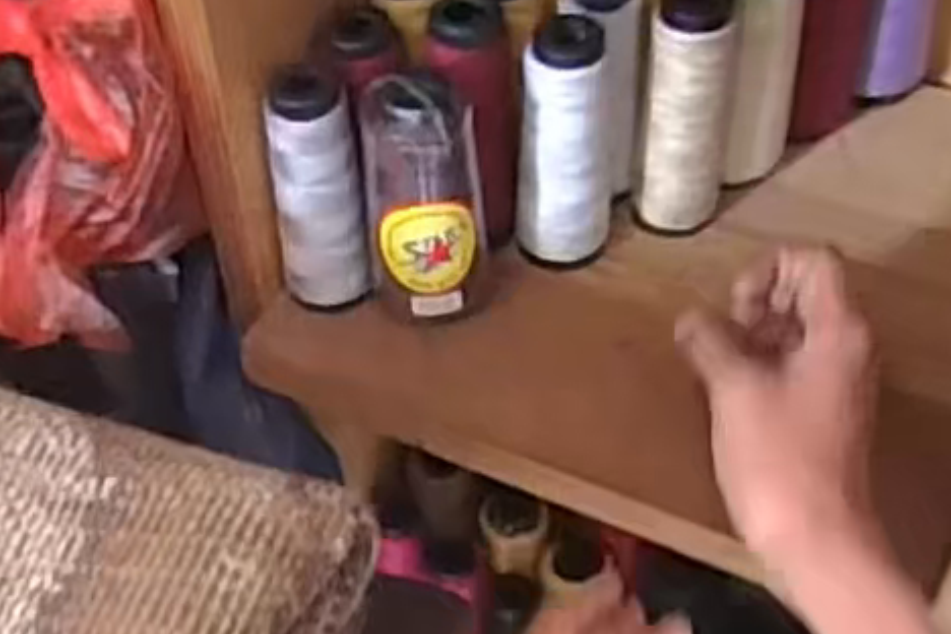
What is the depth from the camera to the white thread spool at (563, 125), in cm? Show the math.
Edge pixels: (564, 11), (563, 270)
Actual span across the line of sight ≈ 11.5 cm
Apparent span = sqrt((564 - 563)^2 + (270 - 11)^2) = 259 px
Focal length ≈ 1340 px
Depth = focal length * actual span / apparent span = 1340 * 11.5 / 259 = 59.5 cm
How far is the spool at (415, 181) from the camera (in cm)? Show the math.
Edge pixels: (412, 69), (435, 322)
Actual span across the line of sight ≈ 10.9 cm
Apparent span = sqrt((435 - 412)^2 + (322 - 69)^2) = 254 px
Depth = focal length * actual span / apparent span = 1340 * 10.9 / 254 = 57.5 cm
